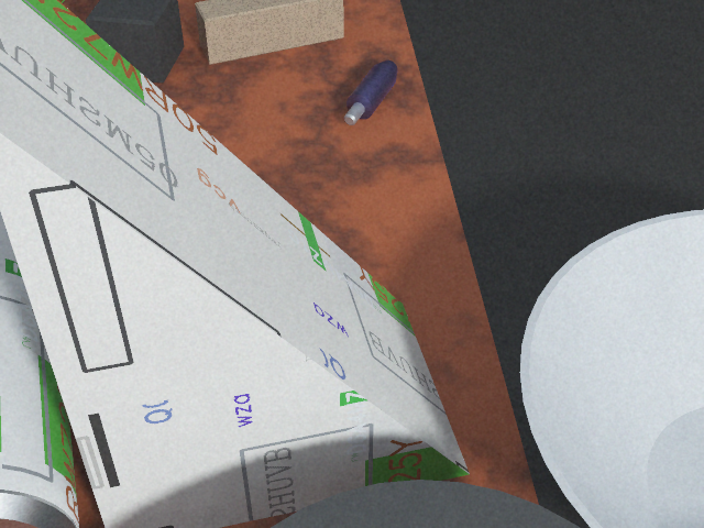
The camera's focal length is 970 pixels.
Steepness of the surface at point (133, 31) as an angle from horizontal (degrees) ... 90 deg
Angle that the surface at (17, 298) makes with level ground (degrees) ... 45 deg
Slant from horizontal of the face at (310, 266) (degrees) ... 55 deg
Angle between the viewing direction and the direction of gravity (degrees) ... 47 deg
